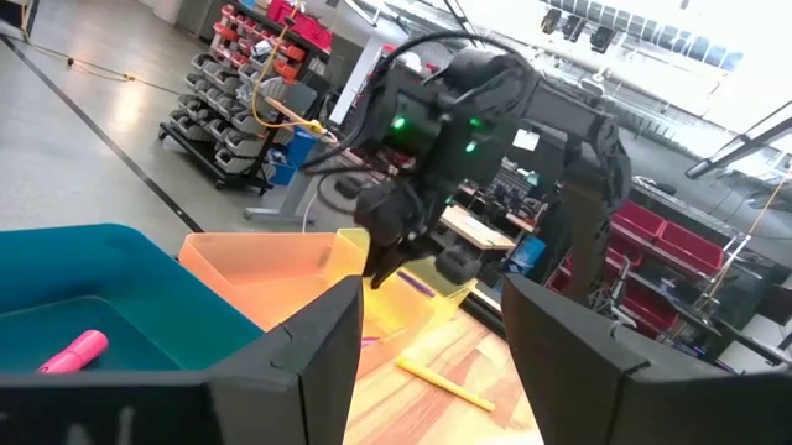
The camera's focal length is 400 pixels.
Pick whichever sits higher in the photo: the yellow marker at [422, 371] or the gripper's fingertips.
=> The gripper's fingertips are higher in the photo.
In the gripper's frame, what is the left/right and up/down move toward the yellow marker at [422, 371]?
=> Move 1.7 cm to the right and 27.6 cm down.
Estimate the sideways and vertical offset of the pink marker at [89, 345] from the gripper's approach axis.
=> To line the gripper up with the pink marker at [89, 345] in its own frame, it should move 21.8 cm to the left and 11.1 cm down.
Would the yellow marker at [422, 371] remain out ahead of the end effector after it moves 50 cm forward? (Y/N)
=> N
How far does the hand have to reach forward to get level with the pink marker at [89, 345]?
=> 12.5 cm in the pointing direction.
